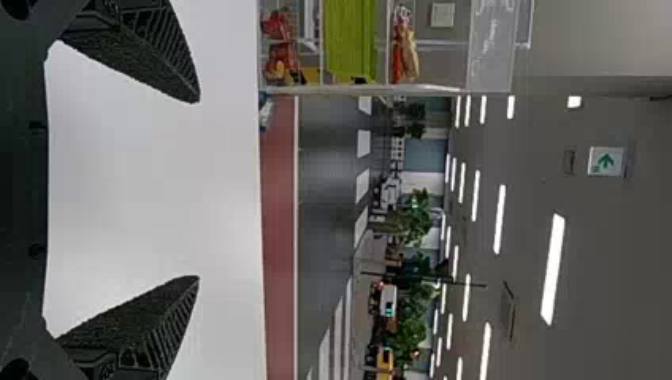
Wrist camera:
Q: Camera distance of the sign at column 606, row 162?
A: 104.1 in
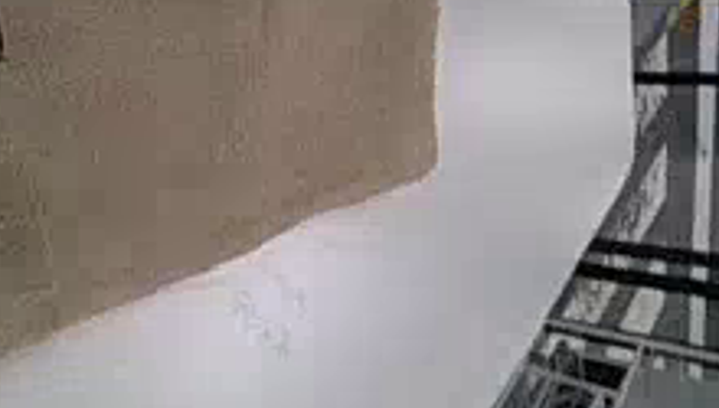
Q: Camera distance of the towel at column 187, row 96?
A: 13.3 in
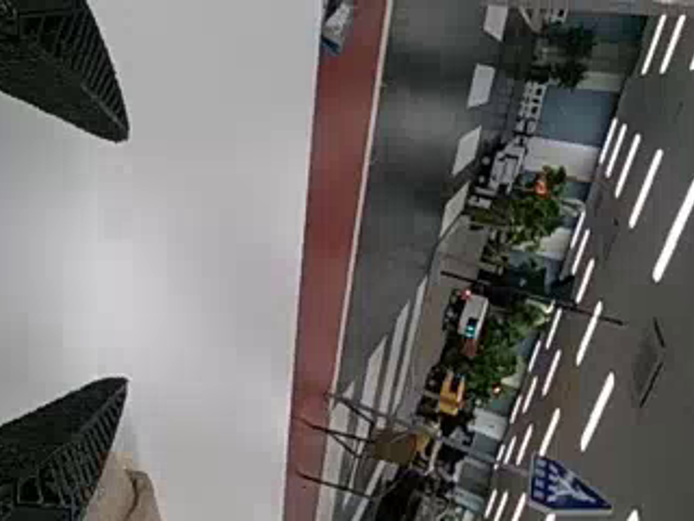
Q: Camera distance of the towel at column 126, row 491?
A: 13.9 in
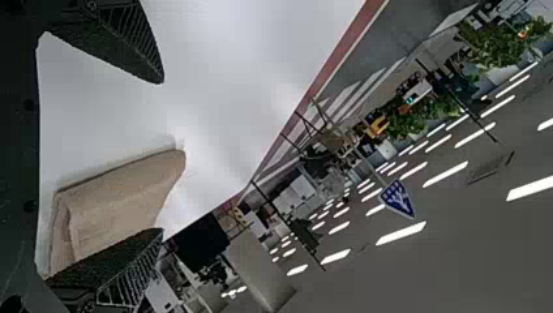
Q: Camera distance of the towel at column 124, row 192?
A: 15.4 in
